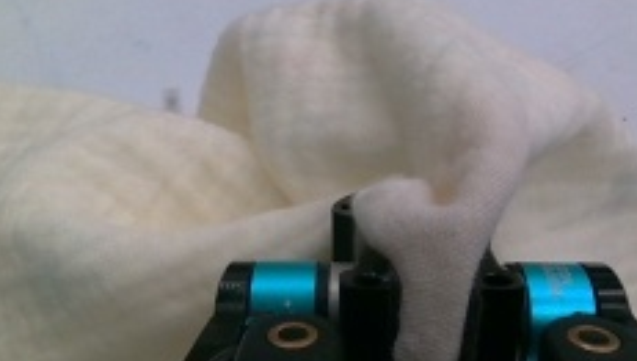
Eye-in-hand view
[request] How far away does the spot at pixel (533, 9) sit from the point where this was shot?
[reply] approx. 0.269 metres
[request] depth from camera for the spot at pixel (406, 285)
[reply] approx. 0.087 metres
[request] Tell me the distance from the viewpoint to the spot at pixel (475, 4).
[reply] approx. 0.270 metres
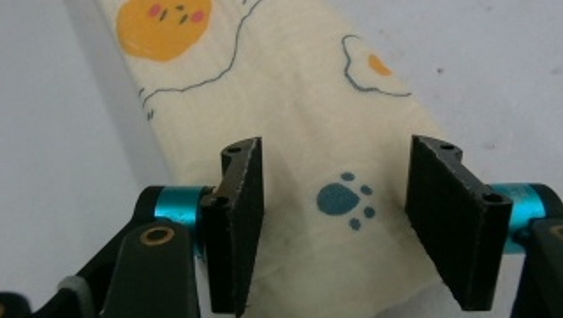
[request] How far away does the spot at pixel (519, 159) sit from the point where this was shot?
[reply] approx. 0.110 metres
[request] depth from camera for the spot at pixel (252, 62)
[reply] approx. 0.136 metres
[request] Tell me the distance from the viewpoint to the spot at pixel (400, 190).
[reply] approx. 0.098 metres
